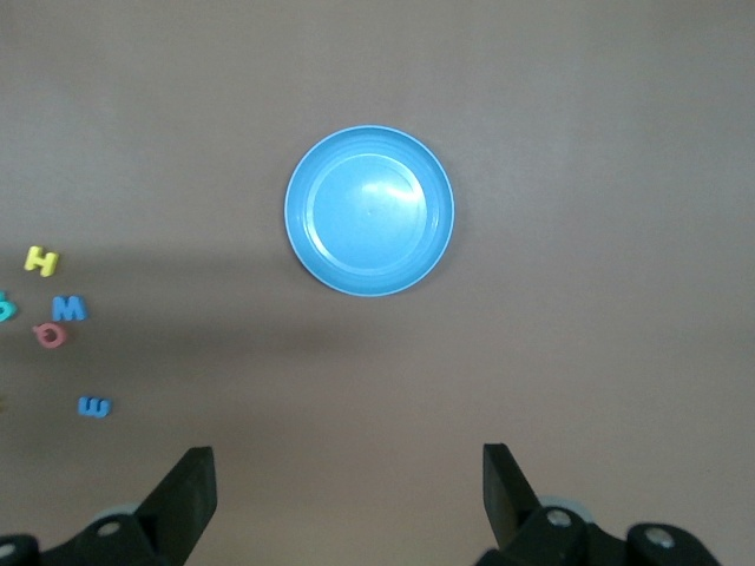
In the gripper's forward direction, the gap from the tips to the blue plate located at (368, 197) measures 40 centimetres.
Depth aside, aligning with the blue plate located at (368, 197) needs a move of 0 centimetres right and 12 centimetres up.
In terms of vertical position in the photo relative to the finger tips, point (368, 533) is further down.
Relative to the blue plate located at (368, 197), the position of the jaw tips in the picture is lower.
